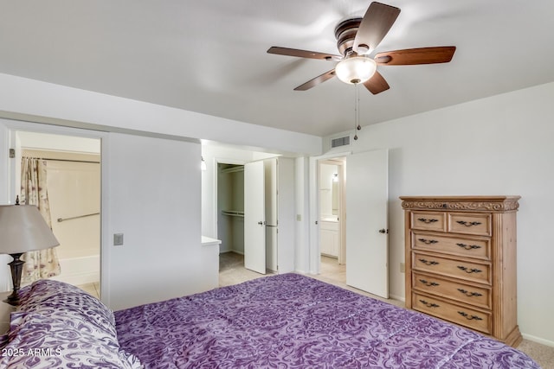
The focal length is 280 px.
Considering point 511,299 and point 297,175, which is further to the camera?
point 297,175

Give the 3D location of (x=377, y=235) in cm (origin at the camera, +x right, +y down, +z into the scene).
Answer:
(132, 67, 373)

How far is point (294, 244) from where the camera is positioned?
4961 millimetres

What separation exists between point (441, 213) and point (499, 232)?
49 cm

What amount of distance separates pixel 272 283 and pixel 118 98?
7.54ft

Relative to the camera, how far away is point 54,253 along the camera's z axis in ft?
14.4

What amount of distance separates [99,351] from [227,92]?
227 centimetres

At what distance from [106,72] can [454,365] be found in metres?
2.87

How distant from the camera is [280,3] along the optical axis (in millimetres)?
1472

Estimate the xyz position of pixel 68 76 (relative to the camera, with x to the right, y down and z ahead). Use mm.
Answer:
(-1712, -890, 2342)

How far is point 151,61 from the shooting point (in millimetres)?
2105

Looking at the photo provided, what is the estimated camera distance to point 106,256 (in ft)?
9.64

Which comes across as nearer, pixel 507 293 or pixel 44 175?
pixel 507 293

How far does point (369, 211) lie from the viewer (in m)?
3.85

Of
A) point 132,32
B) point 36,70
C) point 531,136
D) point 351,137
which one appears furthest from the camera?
point 351,137

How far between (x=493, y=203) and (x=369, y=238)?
162 cm

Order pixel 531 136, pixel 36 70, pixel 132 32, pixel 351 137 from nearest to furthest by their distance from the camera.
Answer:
pixel 132 32
pixel 36 70
pixel 531 136
pixel 351 137

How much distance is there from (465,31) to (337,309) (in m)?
1.89

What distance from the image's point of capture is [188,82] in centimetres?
248

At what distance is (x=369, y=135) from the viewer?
3988mm

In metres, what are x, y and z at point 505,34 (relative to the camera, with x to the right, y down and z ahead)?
(1.43, -0.93, 1.78)

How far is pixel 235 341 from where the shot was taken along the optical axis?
4.52 ft
